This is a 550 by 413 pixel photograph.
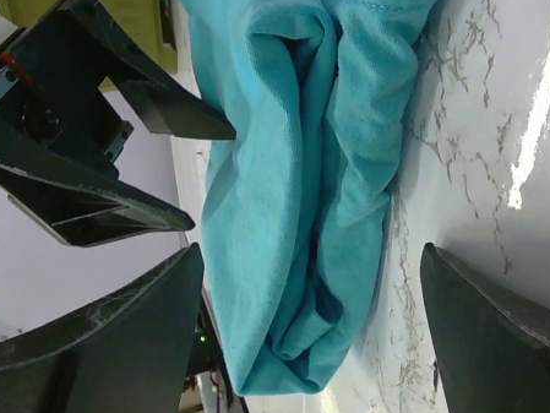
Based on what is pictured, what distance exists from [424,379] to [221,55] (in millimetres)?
183

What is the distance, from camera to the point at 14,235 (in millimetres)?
891

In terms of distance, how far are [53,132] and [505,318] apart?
0.923 ft

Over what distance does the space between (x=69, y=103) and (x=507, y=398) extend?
0.28 metres

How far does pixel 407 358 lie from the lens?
179mm

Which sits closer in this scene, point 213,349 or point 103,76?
point 103,76

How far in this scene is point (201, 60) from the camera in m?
0.29

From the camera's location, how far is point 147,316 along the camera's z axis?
0.10 metres

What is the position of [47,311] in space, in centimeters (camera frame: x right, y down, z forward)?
(-44.4, 20.6, 98.4)

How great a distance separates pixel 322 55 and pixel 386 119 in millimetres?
28

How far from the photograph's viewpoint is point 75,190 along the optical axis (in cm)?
27.5

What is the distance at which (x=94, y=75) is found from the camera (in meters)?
0.31

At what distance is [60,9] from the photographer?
0.926 ft

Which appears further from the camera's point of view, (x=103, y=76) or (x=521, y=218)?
(x=103, y=76)

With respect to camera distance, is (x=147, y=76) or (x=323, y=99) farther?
(x=147, y=76)

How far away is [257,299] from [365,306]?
4.3 cm

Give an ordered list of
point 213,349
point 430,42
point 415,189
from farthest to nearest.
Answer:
point 213,349 > point 415,189 > point 430,42

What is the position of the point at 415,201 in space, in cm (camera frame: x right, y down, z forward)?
(4.6, -0.2, 15.2)

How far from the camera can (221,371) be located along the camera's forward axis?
69.1 centimetres

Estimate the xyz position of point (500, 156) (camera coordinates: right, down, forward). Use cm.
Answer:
(5.6, -1.2, 11.3)

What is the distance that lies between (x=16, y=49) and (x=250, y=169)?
0.16 meters

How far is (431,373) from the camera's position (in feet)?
0.54

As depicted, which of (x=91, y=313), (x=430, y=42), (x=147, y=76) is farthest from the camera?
(x=147, y=76)
